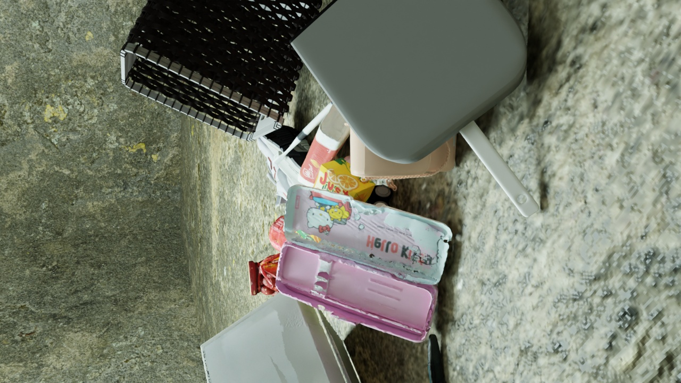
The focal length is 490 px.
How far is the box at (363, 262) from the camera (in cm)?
57.7
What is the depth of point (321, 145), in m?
0.667
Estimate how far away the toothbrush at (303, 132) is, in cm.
78.1
